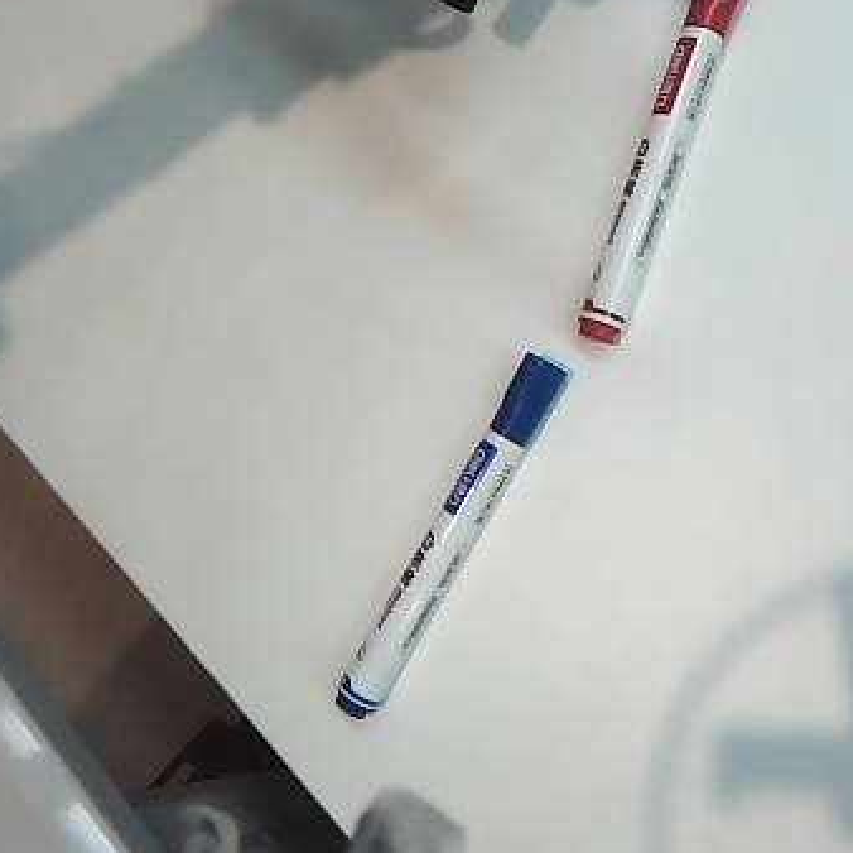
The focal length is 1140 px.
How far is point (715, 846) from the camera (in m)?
0.37
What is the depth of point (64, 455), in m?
0.48
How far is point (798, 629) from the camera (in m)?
0.37
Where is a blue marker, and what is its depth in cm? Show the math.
Pixel: (452, 536)
Endpoints: (351, 712), (552, 359)
Span in the image = √((552 − 351)² + (712 − 359)²) = 406 px
Physical span ≈ 14.4 cm
Distance from the camera = focal length × physical span ÷ span in the image = 1140 × 14.4 ÷ 406 = 40.4 cm
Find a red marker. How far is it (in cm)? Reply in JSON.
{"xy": [664, 150], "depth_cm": 39.7}
